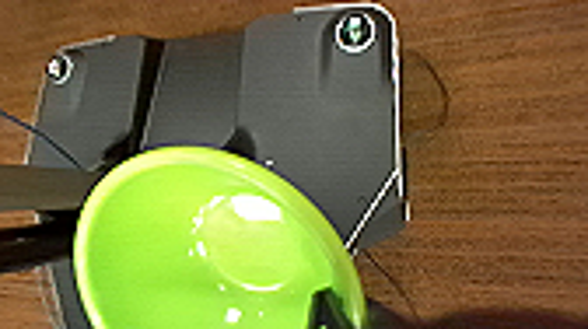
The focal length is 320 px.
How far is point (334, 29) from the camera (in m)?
0.46
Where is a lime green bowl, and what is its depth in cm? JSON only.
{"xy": [208, 250], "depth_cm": 16.4}
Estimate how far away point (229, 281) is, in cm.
16.2
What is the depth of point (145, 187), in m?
0.14
